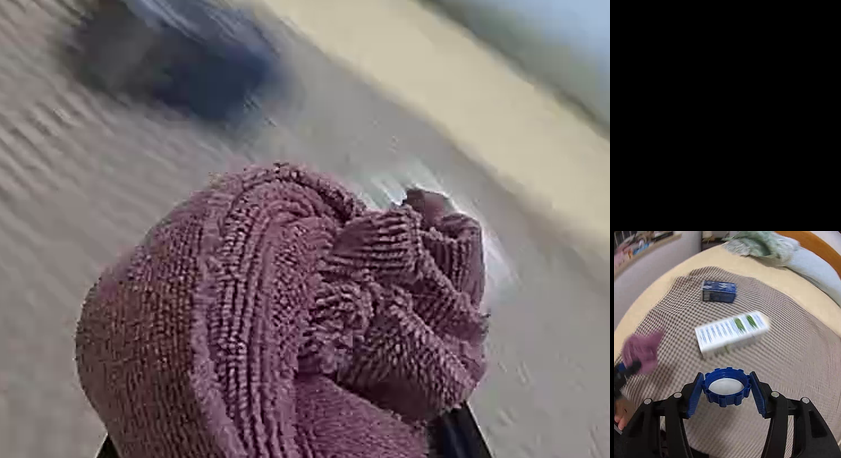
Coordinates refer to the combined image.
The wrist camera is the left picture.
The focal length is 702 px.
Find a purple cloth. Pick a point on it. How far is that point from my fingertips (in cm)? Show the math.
Where the fingertips would meet: at (285, 427), depth ≈ 13.1 cm
Purple cloth: at (288, 380), depth ≈ 9.5 cm
Forward = object depth − fingertip depth = 9.5 − 13.1 = -3.6 cm
Right of the fingertips ≈ 0.1 cm
Down from the fingertips ≈ -1.6 cm
Total distance = √(forward² + right² + down²) = √((-3.6)² + 0.1² + (-1.6)²) = 3.9 cm
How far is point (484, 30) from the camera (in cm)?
120.2
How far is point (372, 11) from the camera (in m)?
0.922
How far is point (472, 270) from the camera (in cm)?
11.9
